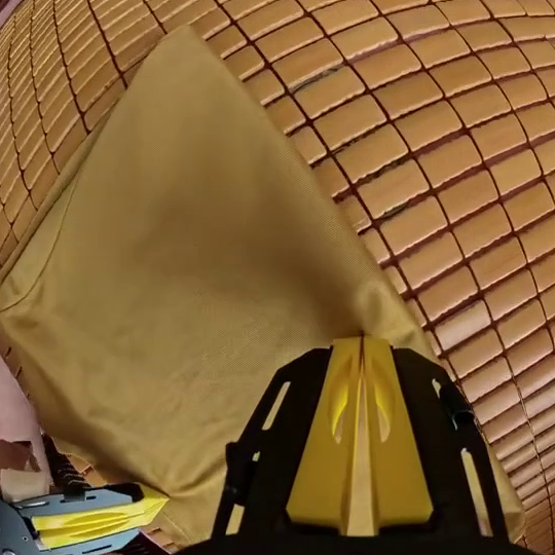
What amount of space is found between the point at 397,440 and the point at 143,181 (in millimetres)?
162

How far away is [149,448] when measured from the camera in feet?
0.564

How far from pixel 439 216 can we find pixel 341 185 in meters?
0.050

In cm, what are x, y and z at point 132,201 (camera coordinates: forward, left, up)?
(14.9, 7.9, 4.2)

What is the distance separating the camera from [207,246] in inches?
5.71

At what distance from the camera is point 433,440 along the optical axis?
2.30 inches

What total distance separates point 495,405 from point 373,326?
9.8 centimetres

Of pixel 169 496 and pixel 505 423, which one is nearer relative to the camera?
pixel 505 423

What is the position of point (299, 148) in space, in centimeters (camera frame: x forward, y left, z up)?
(13.5, -0.8, 6.2)

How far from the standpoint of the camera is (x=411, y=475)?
51 mm

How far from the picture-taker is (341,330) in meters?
0.137

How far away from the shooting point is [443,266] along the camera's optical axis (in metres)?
0.127

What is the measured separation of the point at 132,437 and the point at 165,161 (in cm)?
17.1

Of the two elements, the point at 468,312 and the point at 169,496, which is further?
the point at 169,496

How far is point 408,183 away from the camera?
0.126 metres

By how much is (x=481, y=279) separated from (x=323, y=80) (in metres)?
0.129

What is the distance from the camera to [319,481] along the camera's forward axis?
0.056 metres

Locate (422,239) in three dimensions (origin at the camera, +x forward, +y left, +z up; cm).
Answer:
(12.8, -6.9, 2.1)

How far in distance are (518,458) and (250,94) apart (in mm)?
283

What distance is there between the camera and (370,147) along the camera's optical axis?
0.422ft
